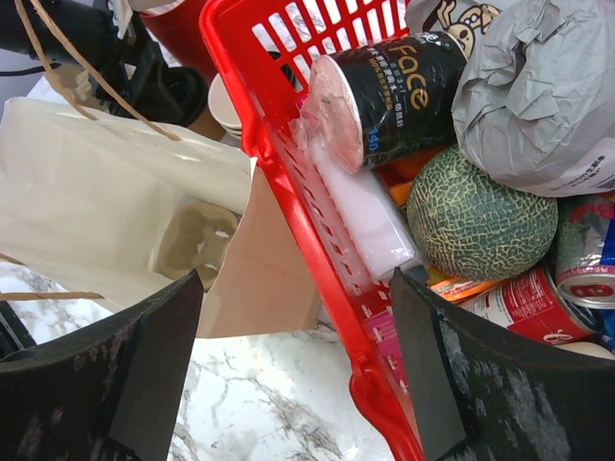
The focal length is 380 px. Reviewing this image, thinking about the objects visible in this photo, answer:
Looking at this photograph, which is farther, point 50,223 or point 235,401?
point 235,401

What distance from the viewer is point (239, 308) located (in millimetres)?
262

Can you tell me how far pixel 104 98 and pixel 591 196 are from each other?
0.45 m

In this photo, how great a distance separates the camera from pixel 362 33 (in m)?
0.37

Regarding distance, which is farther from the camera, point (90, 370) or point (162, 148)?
point (162, 148)

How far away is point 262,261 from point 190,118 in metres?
0.27

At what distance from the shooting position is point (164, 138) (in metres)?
0.25

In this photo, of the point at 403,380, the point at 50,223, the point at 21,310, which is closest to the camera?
the point at 403,380

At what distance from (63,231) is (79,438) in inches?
13.22

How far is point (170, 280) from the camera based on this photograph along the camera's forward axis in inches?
18.77

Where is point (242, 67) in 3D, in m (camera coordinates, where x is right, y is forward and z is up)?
(-0.052, 0.305, 0.130)

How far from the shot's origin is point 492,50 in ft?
0.75

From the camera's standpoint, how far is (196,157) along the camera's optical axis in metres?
0.28

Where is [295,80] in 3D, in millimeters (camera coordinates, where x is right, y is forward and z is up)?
(-13, 395, 155)

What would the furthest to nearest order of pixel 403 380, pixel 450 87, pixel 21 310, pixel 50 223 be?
pixel 21 310, pixel 50 223, pixel 450 87, pixel 403 380

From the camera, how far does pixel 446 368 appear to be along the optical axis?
90mm

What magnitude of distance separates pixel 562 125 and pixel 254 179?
0.546 feet

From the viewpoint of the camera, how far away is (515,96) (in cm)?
20.8

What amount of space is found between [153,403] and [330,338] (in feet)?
1.18

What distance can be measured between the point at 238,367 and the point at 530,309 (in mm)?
329

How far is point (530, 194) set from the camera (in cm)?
27.0

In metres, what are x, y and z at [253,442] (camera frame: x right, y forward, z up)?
(-0.063, 0.443, -0.247)

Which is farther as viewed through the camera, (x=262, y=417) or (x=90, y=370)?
(x=262, y=417)
